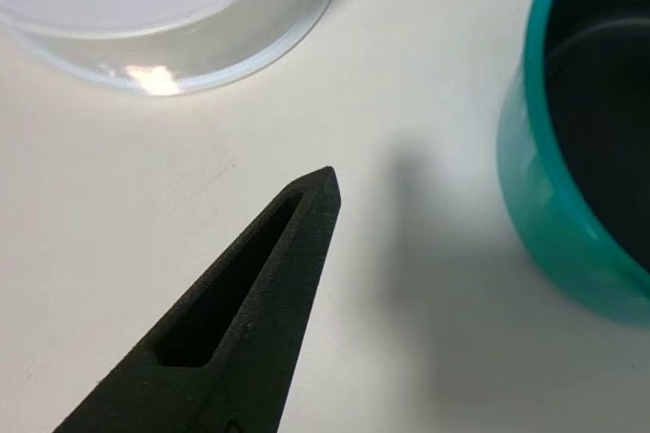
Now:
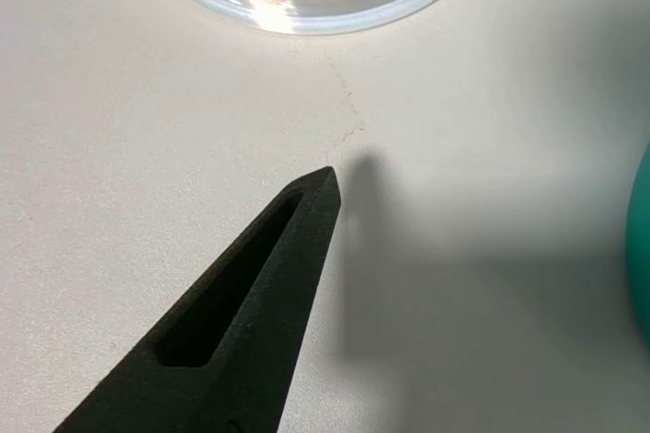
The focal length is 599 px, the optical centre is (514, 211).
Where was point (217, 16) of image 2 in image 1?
[101, 89]
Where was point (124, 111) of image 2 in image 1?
[27, 178]
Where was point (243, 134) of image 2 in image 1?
[133, 183]
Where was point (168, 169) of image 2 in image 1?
[71, 221]
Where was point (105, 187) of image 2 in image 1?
[16, 243]
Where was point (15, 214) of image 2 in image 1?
out of view
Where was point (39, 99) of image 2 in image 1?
out of view
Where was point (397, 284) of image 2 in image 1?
hidden
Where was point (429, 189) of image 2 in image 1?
hidden
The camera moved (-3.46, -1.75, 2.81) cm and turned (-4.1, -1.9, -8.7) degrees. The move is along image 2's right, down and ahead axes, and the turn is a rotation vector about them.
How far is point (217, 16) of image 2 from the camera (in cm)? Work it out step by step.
Same point in image 1: (101, 89)
Lens distortion: small
Corrected for the turn = (101, 89) rotated by (4.1, 1.9, 8.7) degrees = (148, -13)
Parallax in x = 148 - 217 = -69 px
Pixels from centre = 148 - 514 = -366 px
Depth = (focal length × move right - pixels from centre × move ahead) / parallax = (599 × (-3.46) - (-366) × 2.81) / (-69) = (-2072.54 - (-1028.46)) / (-69) = -1044.08 / (-69) = 15.1 cm
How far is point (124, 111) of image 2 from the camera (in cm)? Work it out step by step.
Same point in image 1: (27, 178)
Lens distortion: small
Corrected for the turn = (27, 178) rotated by (4.1, 1.9, 8.7) degrees = (68, 65)
Parallax in x = 68 - 124 = -56 px
Pixels from centre = 68 - 514 = -446 px
Depth = (focal length × move right - pixels from centre × move ahead) / parallax = (599 × (-3.46) - (-446) × 2.81) / (-56) = (-2072.54 - (-1253.26)) / (-56) = -819.28 / (-56) = 14.6 cm
